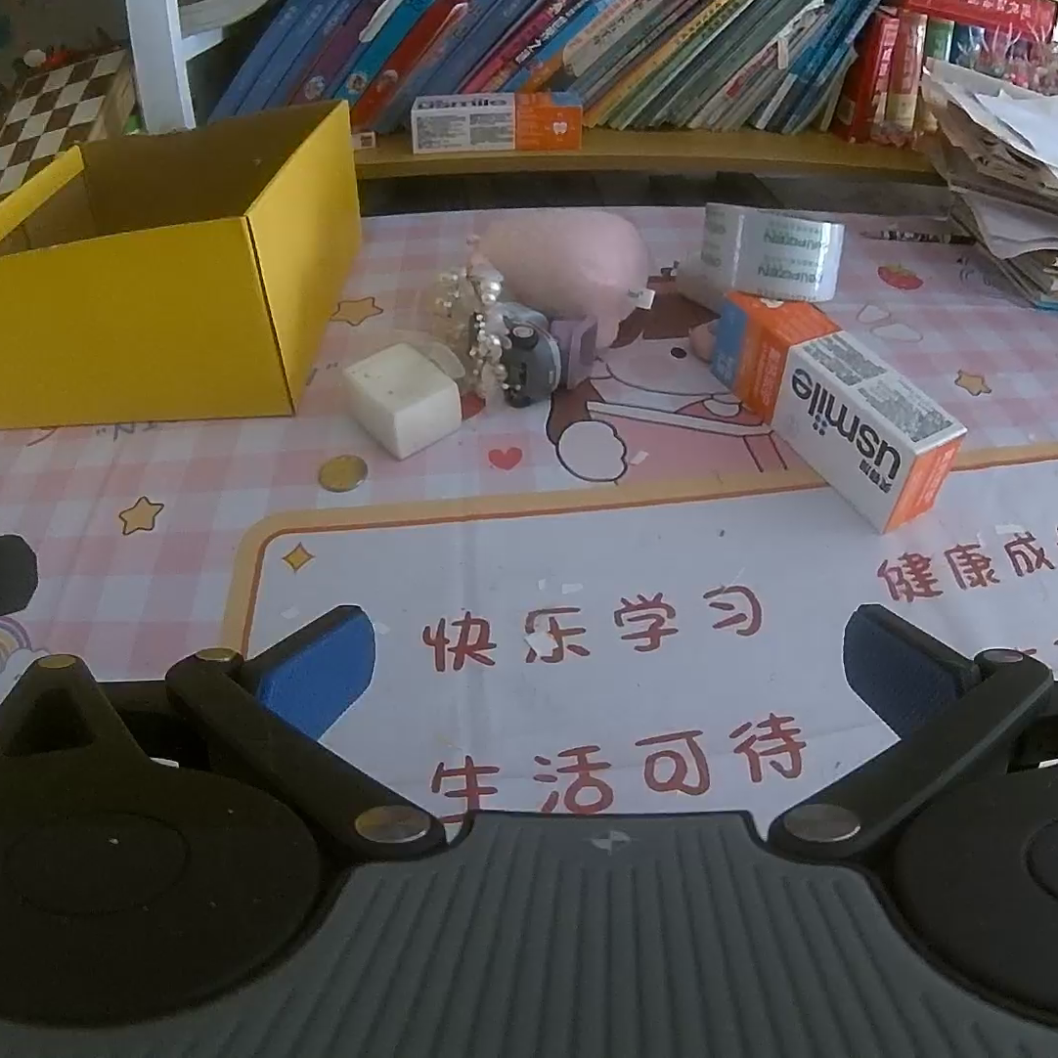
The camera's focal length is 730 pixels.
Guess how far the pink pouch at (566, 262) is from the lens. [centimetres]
Around 39.3 centimetres.
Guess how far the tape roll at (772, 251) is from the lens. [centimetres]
Around 37.7 centimetres.
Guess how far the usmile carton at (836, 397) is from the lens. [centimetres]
Around 33.2 centimetres.
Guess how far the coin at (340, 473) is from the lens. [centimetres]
Around 34.4 centimetres.
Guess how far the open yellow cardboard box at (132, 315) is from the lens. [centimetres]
Around 31.8 centimetres.
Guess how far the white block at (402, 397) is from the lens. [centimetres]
Around 34.7 centimetres.
